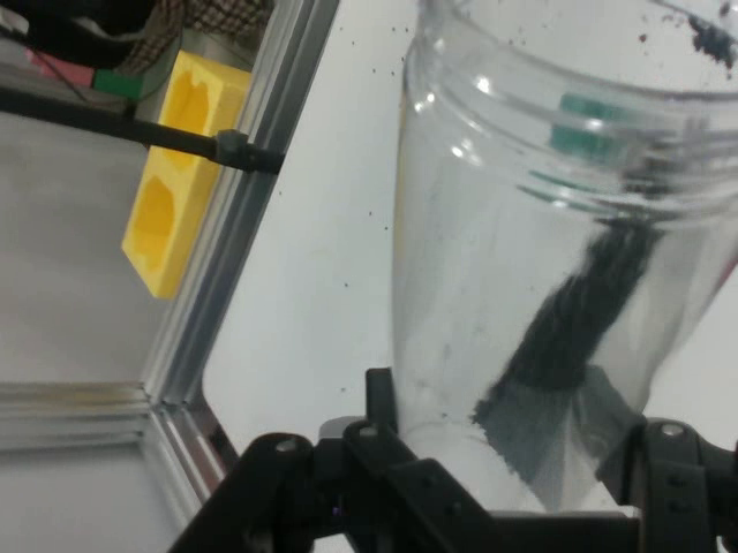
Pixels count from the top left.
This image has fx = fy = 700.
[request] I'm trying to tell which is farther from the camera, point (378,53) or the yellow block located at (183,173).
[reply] yellow block located at (183,173)
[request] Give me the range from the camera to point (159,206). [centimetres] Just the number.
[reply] 96.6
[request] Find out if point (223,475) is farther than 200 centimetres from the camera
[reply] nope
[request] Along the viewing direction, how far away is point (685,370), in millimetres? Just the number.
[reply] 373
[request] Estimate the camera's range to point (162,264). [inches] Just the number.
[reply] 35.9
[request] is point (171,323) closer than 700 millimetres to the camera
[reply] nope
